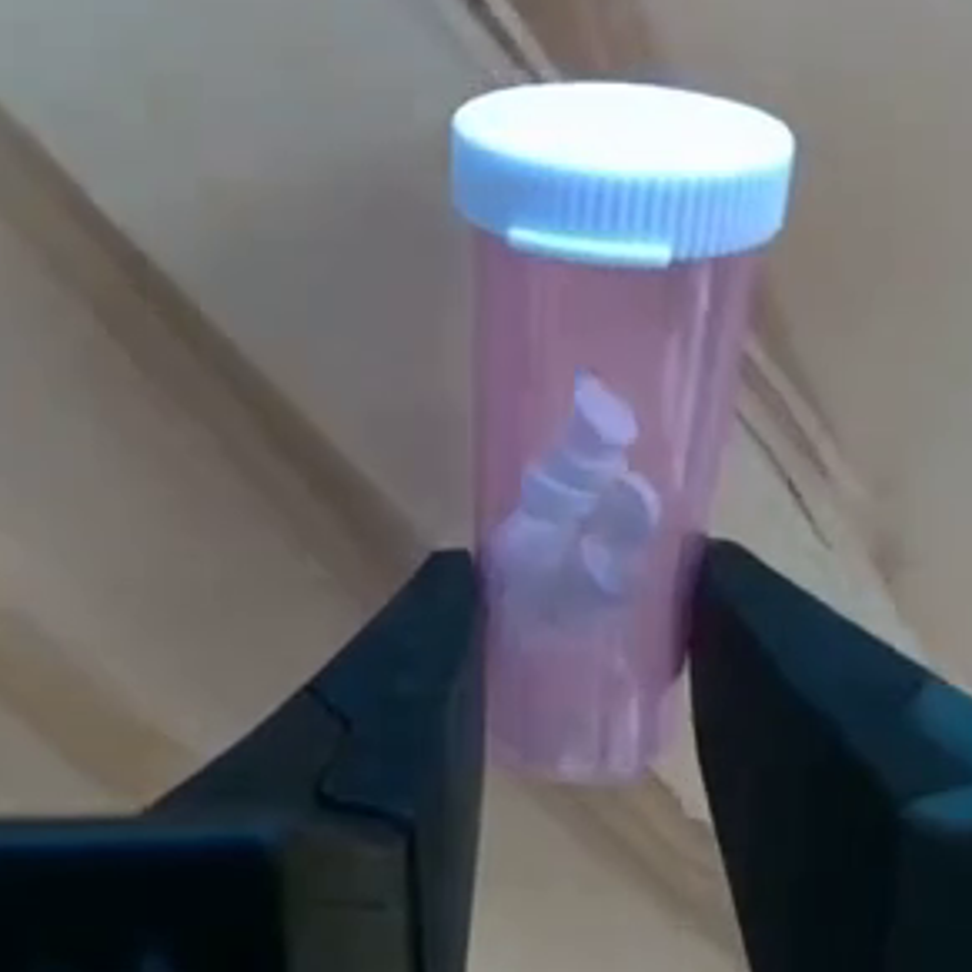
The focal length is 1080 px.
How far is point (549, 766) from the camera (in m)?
0.104
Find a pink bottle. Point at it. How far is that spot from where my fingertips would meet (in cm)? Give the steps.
Where the fingertips would meet: pixel (591, 589), depth ≈ 10.9 cm
Pink bottle: pixel (619, 182), depth ≈ 7.8 cm
Forward = object depth − fingertip depth = 7.8 − 10.9 = -3.1 cm
Right of the fingertips ≈ -0.1 cm
Down from the fingertips ≈ -3.5 cm
Straight-line distance = √(forward² + right² + down²) = √((-3.1)² + (-0.1)² + (-3.5)²) = 4.7 cm
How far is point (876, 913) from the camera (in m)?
0.063
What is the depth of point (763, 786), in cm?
8.0
